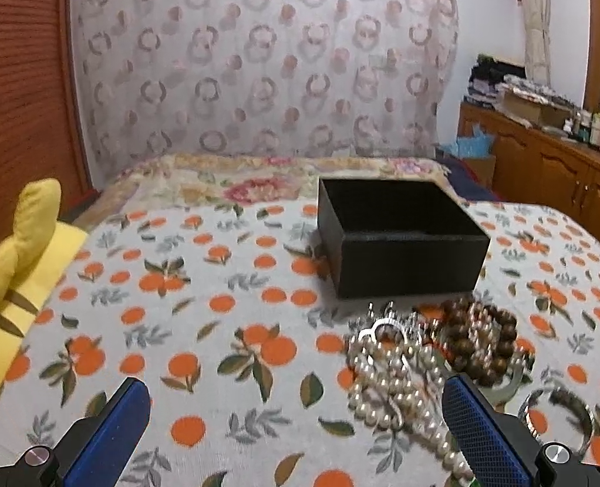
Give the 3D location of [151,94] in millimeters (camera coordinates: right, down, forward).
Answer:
(-867, -900, 1880)

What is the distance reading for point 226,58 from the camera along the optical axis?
6.101 feet

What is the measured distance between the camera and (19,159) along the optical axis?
0.742 meters

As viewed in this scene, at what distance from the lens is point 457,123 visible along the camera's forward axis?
7.241ft

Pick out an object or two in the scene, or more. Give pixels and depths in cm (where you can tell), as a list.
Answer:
- pearl necklace (391, 395)
- yellow plush toy (3, 295): 37.2 cm
- silver cuff bangle (558, 406)
- orange-print bedspread (209, 348): 23.9 cm
- brown wooden bead bracelet (482, 342)
- black open box (400, 242): 26.1 cm

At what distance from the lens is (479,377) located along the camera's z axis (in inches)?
8.00

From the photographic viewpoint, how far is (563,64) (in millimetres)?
1540

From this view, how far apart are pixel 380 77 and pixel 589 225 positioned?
1441 millimetres

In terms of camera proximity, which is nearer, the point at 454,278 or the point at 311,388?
the point at 311,388

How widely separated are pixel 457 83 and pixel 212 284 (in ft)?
7.776

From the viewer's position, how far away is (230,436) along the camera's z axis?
180 millimetres

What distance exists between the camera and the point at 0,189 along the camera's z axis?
0.661 metres

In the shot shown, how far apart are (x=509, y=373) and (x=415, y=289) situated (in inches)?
4.16

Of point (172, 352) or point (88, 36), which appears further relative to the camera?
point (88, 36)

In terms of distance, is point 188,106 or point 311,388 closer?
point 311,388

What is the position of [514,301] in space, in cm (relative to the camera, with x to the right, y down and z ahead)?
(19.8, 4.9, 28.8)

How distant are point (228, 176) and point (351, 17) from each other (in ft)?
4.296

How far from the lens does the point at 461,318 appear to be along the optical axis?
0.232 m
